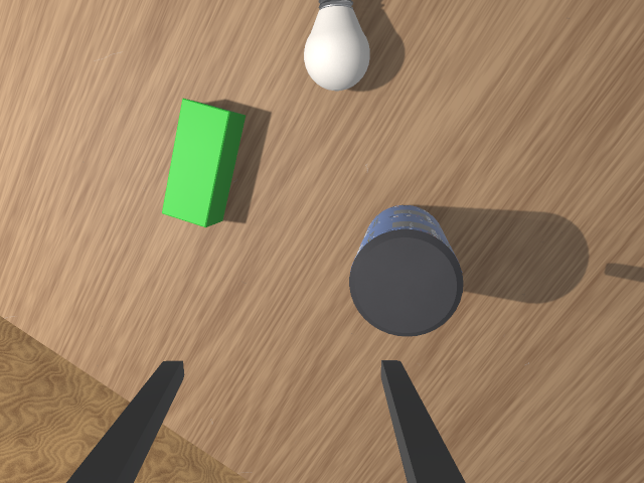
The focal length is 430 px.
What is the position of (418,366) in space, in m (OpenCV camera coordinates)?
(0.087, 0.113, 0.385)

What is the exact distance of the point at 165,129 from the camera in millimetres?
382

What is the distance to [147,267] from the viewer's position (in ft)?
1.36

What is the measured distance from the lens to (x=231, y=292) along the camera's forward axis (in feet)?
1.32

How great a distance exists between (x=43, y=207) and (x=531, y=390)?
489mm

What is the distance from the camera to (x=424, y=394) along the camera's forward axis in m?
0.39

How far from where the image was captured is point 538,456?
38.2 centimetres

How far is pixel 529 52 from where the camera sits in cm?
31.8

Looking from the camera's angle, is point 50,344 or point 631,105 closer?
point 631,105

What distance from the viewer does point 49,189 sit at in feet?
1.37

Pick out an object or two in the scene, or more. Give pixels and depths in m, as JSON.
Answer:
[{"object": "can", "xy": [406, 274], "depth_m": 0.246}, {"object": "block", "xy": [202, 163], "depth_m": 0.344}, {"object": "bulb", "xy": [336, 46], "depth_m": 0.296}]

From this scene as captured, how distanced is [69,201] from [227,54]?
212 millimetres

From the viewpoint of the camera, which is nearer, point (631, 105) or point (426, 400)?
point (631, 105)

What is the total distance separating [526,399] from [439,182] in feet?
0.68

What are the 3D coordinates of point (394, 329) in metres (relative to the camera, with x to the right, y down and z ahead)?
(0.043, 0.052, 0.254)

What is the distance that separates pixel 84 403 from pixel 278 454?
10.90 inches

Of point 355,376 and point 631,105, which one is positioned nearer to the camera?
point 631,105

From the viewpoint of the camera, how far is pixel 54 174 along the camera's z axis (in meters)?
0.41
